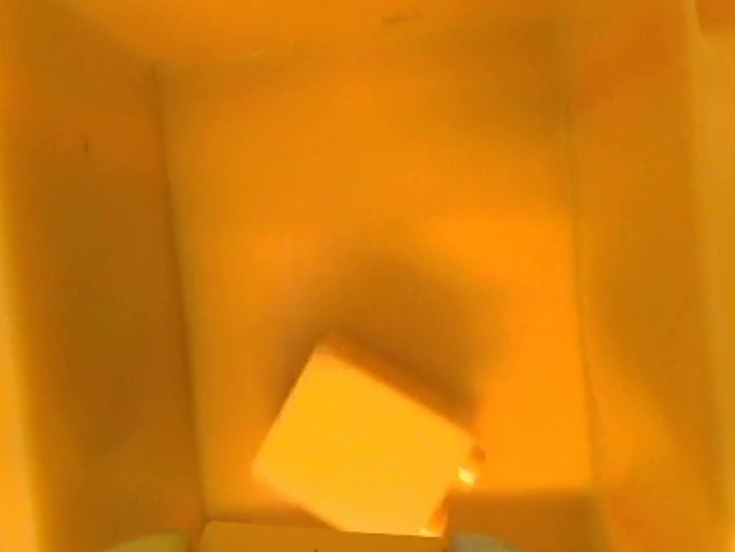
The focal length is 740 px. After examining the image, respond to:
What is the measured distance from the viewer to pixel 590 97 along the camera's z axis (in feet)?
0.506

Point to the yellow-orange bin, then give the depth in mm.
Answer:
[69,235], 130 mm

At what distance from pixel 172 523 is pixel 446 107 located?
0.118m

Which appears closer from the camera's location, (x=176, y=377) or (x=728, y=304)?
(x=728, y=304)

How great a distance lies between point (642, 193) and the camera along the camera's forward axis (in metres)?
0.129

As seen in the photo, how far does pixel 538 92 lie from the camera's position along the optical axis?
178 millimetres

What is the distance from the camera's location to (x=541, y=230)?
17.9 cm

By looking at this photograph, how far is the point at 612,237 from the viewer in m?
0.148

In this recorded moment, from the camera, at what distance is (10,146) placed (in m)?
0.114

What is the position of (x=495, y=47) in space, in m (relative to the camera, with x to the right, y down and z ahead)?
(0.030, -0.054, 0.178)

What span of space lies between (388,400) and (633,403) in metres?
0.047

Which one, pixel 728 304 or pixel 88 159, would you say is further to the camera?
pixel 88 159

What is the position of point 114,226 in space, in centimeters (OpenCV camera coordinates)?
(-5.3, -1.0, 14.9)

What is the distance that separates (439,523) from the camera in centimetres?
15.7

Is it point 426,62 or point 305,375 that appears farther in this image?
point 426,62

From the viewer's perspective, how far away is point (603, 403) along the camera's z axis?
167mm

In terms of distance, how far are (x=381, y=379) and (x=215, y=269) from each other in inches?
2.26
